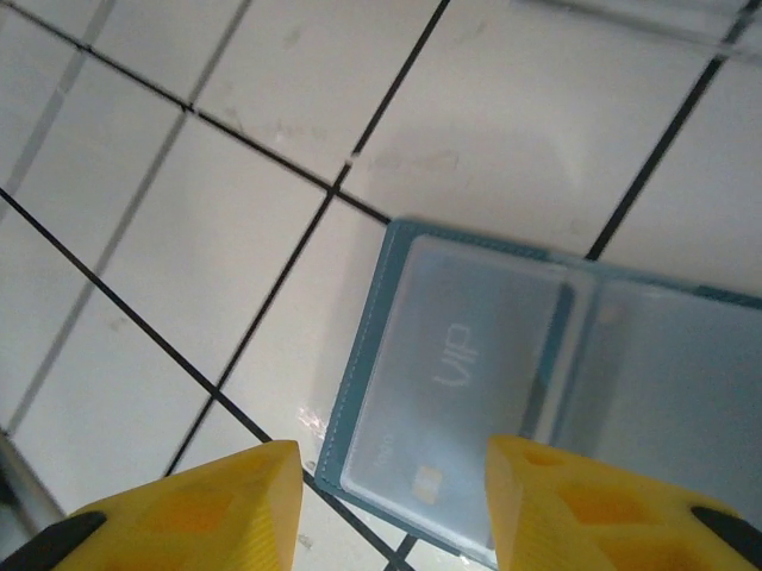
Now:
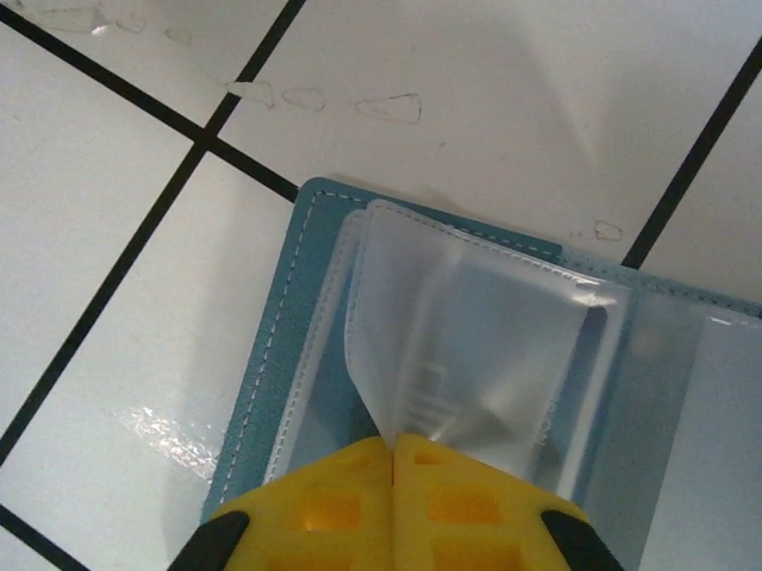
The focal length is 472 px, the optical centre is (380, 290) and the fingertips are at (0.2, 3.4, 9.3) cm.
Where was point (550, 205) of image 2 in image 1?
[540, 213]
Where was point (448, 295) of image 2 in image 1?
[470, 290]
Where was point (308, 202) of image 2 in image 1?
[392, 233]
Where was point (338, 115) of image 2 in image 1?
[408, 170]
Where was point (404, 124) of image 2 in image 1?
[446, 172]
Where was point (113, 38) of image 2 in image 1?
[286, 139]
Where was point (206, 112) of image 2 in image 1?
[333, 176]
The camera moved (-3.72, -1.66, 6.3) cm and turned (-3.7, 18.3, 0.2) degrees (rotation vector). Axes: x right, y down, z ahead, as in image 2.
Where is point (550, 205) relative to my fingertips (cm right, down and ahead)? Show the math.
Same point in image 1: (540, 213)
Lens distortion: small
With the camera's turn undone = (540, 213) rotated by (3.7, -18.3, -0.2) degrees = (384, 186)
Parallax in x = 384 - 550 = -166 px
Pixels from centre = 384 - 380 = 4 px
Depth = (focal length * move right - pixels from centre * move ahead) / parallax = (472 * (-3.72) - 4 * 6.3) / (-166) = (-1755.84 - 25.2) / (-166) = -1781.04 / (-166) = 10.7 cm
Right of the camera = (x - centre x) * depth / focal length = (550 - 380) * 10.7 / 472 = 3.9 cm
Down from the camera = (y - centre y) * depth / focal length = (205 - 290) * 10.7 / 472 = -1.9 cm
From the fingertips = (right, down, depth) - fingertips = (3.9, -1.9, 10.7) - (0.2, 3.4, 9.3) = (3.7, -5.3, 1.4) cm
If I closed now, would that point be between the fingertips? no
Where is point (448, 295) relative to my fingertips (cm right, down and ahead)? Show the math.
Same point in image 1: (470, 290)
Lens distortion: small
With the camera's turn undone = (470, 290) rotated by (3.7, -18.3, -0.2) degrees = (318, 259)
Parallax in x = 318 - 448 = -130 px
Pixels from centre = 318 - 380 = -62 px
Depth = (focal length * move right - pixels from centre * move ahead) / parallax = (472 * (-3.72) - (-62) * 6.3) / (-130) = (-1755.84 - (-390.6)) / (-130) = -1365.24 / (-130) = 10.5 cm
Right of the camera = (x - centre x) * depth / focal length = (448 - 380) * 10.5 / 472 = 1.5 cm
Down from the camera = (y - centre y) * depth / focal length = (295 - 290) * 10.5 / 472 = 0.1 cm
From the fingertips = (right, down, depth) - fingertips = (1.5, 0.1, 10.5) - (0.2, 3.4, 9.3) = (1.3, -3.3, 1.2) cm
If I closed now, would that point be between the fingertips? no
